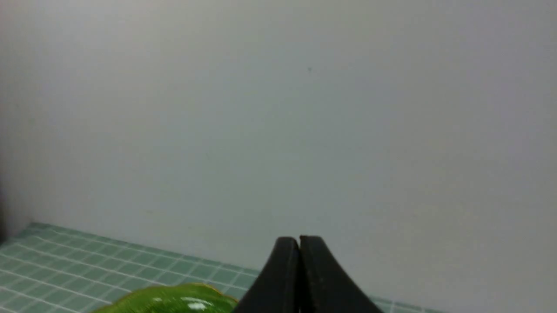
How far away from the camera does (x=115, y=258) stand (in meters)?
0.728

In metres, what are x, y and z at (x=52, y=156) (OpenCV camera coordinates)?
(-0.424, -0.006, 0.744)

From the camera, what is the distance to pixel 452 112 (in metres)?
0.515

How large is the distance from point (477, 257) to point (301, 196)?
10.69 inches

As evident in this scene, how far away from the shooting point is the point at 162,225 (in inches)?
28.40

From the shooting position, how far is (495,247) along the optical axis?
56.6cm

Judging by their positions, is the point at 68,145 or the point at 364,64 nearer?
the point at 364,64

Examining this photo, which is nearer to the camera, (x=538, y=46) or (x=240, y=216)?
(x=538, y=46)

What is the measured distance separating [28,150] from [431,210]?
727mm

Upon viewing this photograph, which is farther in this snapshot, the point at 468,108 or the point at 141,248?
the point at 141,248

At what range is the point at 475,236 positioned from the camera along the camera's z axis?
0.567 m

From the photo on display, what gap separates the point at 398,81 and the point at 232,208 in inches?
13.13

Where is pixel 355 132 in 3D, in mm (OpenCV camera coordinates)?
(110, -39, 562)

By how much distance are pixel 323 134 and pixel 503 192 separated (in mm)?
254

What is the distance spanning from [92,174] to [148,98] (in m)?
0.202

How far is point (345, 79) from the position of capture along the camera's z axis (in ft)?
1.773

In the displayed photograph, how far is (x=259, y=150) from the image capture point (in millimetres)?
615

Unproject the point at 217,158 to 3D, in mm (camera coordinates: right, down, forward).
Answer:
(-99, -3, 642)

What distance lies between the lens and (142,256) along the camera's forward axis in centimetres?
73.7

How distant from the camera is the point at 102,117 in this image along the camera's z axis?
2.239 feet
